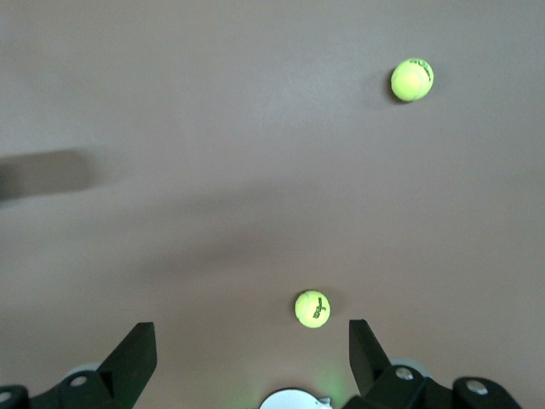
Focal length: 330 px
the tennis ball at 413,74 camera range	21 inches
